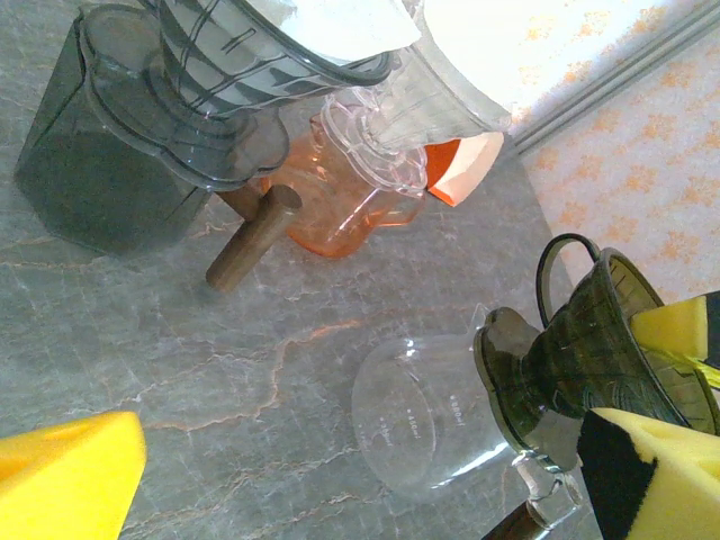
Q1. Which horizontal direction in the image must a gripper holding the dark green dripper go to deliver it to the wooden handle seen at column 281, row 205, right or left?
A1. Left

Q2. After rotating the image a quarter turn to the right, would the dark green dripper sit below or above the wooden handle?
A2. Below

